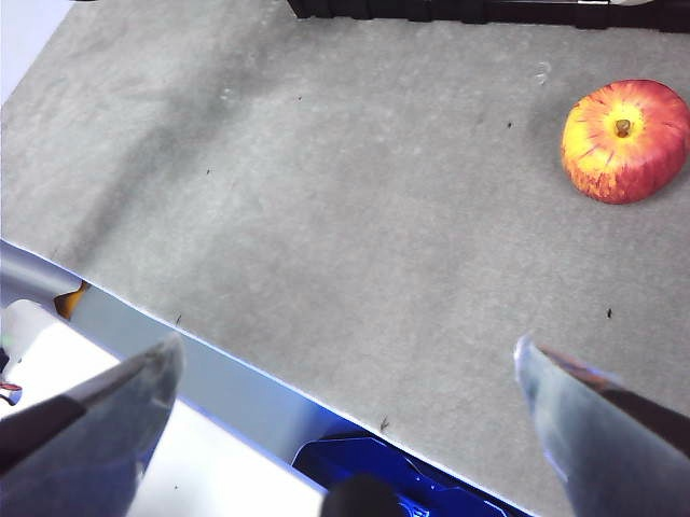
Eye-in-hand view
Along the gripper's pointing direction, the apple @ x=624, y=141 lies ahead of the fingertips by 0.17 metres.
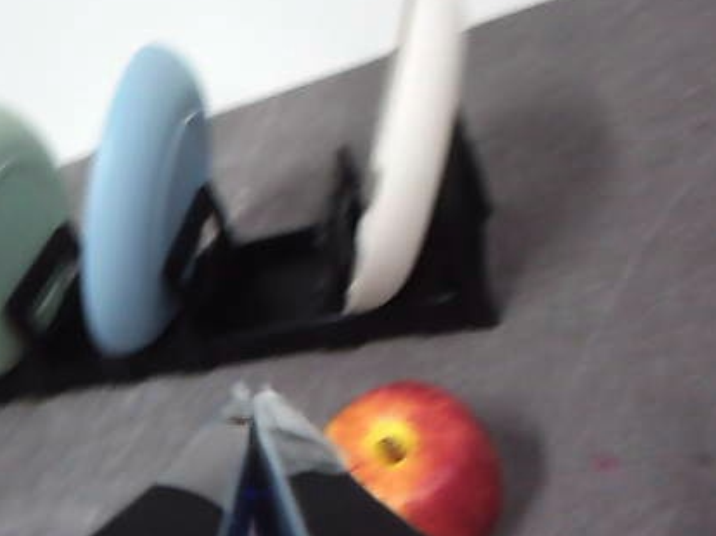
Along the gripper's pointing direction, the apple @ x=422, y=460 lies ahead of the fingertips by 0.13 metres.
